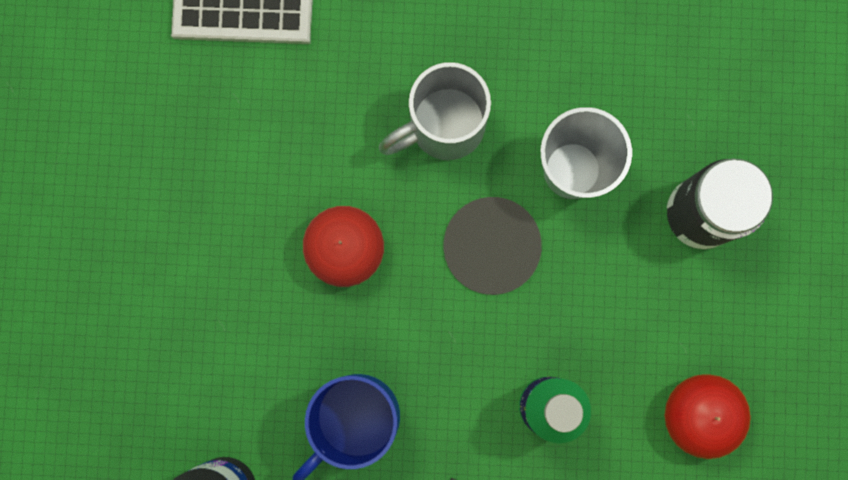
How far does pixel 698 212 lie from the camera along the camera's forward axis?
3.456 feet

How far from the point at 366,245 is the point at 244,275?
135 mm

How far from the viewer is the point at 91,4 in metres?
1.195

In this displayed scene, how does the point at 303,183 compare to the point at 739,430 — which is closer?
the point at 739,430

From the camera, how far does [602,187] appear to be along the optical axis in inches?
43.49

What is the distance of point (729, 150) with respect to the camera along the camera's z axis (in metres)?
1.178

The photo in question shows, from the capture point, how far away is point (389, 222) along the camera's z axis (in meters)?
1.174

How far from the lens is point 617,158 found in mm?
1105

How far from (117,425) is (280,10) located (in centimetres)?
41.6

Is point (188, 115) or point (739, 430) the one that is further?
point (188, 115)

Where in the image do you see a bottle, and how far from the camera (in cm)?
[555, 409], 101.8 cm

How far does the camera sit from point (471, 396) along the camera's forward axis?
1159 mm

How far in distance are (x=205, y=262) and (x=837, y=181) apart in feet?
1.961

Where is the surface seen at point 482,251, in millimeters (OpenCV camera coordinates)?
(55, 11, 1167)

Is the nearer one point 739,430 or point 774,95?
point 739,430

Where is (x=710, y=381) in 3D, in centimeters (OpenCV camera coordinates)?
(25.3, 12.5, 110.5)

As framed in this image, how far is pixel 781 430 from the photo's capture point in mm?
1154

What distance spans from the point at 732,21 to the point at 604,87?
0.452 feet

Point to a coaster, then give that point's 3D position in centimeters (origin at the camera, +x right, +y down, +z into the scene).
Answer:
(492, 245), at (6.4, 0.5, 116.8)
